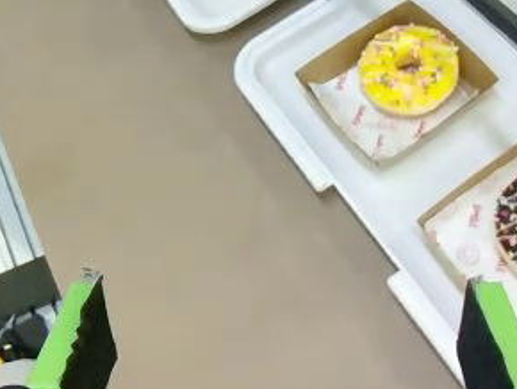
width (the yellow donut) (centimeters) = 9.3
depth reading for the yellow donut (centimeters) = 58.5
